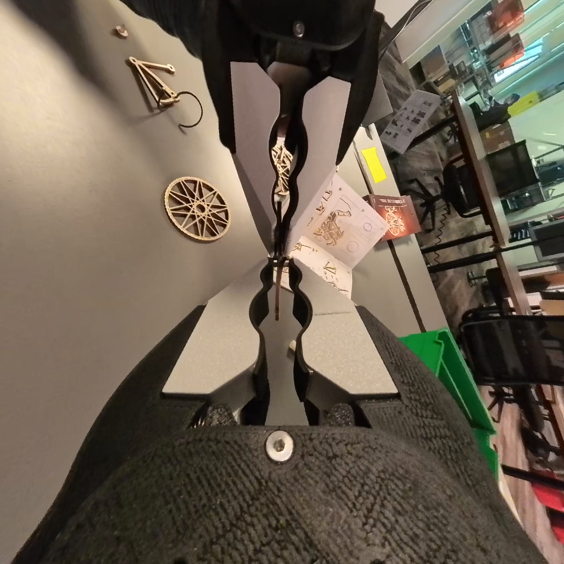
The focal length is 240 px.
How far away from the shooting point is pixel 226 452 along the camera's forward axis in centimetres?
4.9

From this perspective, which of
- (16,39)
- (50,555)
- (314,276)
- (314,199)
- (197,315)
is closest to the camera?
(50,555)

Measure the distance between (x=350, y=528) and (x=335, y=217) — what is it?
326 mm

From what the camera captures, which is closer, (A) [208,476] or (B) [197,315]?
(A) [208,476]

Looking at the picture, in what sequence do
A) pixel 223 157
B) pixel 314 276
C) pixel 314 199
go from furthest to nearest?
1. pixel 223 157
2. pixel 314 199
3. pixel 314 276

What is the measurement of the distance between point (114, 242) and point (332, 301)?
179 mm

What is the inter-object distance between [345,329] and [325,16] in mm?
148

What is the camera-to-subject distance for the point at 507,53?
14.132ft

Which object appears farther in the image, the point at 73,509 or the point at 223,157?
the point at 223,157

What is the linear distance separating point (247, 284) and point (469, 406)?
45.1cm

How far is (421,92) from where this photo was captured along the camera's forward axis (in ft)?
6.454

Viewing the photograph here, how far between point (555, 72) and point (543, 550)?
7.532m

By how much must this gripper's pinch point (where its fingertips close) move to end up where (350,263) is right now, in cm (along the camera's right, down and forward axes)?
(11.3, -1.7, 23.3)

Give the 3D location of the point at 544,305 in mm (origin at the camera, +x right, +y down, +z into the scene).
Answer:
(2140, 195, 1931)

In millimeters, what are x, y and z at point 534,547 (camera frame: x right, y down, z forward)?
(45, 47, 42)

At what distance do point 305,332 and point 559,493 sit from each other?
6.113 meters

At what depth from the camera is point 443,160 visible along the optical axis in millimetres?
4474

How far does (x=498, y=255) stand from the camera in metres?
1.744

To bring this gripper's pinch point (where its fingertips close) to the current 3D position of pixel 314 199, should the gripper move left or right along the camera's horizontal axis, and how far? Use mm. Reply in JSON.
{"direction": "right", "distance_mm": 20}

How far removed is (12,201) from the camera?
15.3 centimetres

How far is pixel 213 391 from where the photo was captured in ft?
0.212

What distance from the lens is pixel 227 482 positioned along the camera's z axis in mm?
45

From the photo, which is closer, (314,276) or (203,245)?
(314,276)

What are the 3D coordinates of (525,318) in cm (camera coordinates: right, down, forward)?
(158.9, 23.7, 154.3)

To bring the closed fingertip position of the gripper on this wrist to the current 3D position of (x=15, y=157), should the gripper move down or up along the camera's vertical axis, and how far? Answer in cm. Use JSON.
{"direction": "up", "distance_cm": 7.0}

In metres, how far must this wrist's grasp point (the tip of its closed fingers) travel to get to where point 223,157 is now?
0.188

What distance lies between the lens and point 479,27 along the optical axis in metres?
3.820
